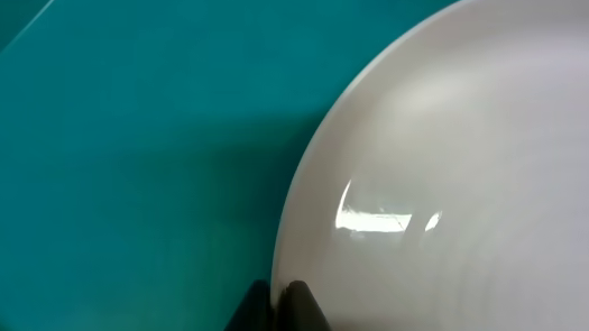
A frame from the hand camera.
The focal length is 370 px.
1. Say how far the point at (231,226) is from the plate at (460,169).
7 cm.
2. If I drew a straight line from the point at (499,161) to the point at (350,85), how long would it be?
5 cm.
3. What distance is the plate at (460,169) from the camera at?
11 cm.
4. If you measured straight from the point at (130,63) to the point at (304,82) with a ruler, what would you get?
6 cm.
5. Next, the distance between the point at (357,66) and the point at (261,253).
6 cm.
